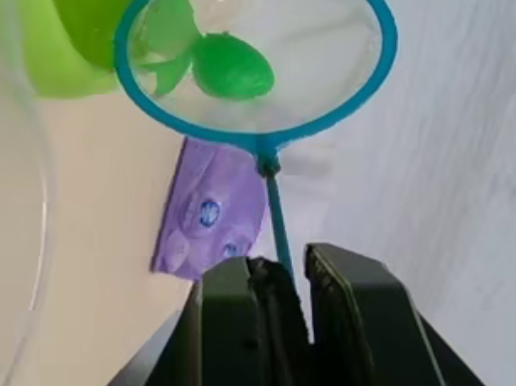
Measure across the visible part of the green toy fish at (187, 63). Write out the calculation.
Real span ≈ 2.3 cm
Edges: (160, 96), (212, 34)
Span in pixels = √((212 - 160)² + (96 - 34)²) = 81 px
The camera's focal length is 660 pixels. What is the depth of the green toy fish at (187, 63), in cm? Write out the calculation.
Distance = focal length × real span / span in pixels = 660 × 2.3 / 81 = 18.7 cm
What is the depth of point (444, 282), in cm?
65.9
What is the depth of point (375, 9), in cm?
19.8
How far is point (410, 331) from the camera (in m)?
0.068
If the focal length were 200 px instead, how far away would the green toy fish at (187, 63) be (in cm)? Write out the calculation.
Distance = focal length × real span / span in pixels = 200 × 2.3 / 81 = 5.7 cm
